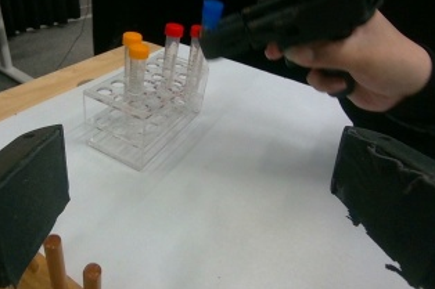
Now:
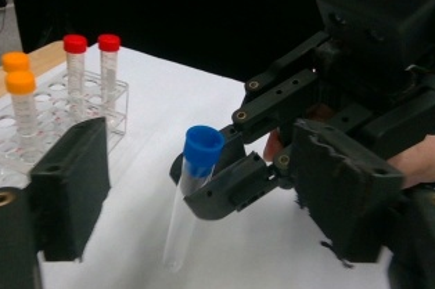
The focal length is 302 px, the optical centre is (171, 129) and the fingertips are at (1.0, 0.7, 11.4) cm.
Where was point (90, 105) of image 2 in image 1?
[179, 81]
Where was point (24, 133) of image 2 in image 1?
[133, 92]
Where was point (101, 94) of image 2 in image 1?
[187, 73]
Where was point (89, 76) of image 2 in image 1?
[178, 60]
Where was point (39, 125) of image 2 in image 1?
[144, 88]
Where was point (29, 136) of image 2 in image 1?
[136, 94]
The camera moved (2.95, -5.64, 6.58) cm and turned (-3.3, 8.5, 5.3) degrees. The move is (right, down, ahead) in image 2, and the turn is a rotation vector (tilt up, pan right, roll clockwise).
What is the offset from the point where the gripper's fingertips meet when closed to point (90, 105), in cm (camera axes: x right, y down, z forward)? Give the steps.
In image 1: (179, 81)
Lens distortion: small
Without the rotation = (179, 81) rotated by (3.3, -8.5, -5.3) degrees = (129, 64)
Disparity in y = 64 - 105 = -41 px
Pixels from centre = 64 - 129 = -65 px
Depth = (focal length · move down - pixels from centre · move ahead) / disparity = (302 · (-5.64) - (-65) · 6.58) / (-41) = (-1703.28 - (-427.7)) / (-41) = -1275.58 / (-41) = 31.1 cm
Right of the camera = (x - centre x) · depth / focal length = (90 - 171) · 31.1 / 302 = -8.3 cm
Down from the camera = (y - centre y) · depth / focal length = (105 - 129) · 31.1 / 302 = -2.5 cm
From the fingertips = (right, down, depth) - fingertips = (-8.3, -2.5, 31.1) - (1.0, 0.7, 11.4) = (-9.3, -3.2, 19.7) cm
Between the fingers? no
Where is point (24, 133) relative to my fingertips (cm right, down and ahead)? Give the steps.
In image 1: (133, 92)
Lens distortion: small
Without the rotation = (133, 92) rotated by (3.3, -8.5, -5.3) degrees = (82, 79)
Disparity in x = 82 - 24 = 58 px
Pixels from centre = 82 - 171 = -89 px
Depth = (focal length · move right - pixels from centre · move ahead) / disparity = (302 · 2.95 - (-89) · 6.58) / 58 = (890.9 - (-585.62)) / 58 = 1476.52 / 58 = 25.5 cm
Right of the camera = (x - centre x) · depth / focal length = (24 - 171) · 25.5 / 302 = -12.4 cm
Down from the camera = (y - centre y) · depth / focal length = (133 - 129) · 25.5 / 302 = 0.3 cm
From the fingertips = (right, down, depth) - fingertips = (-12.4, 0.3, 25.5) - (1.0, 0.7, 11.4) = (-13.4, -0.4, 14.1) cm
Between the fingers? no
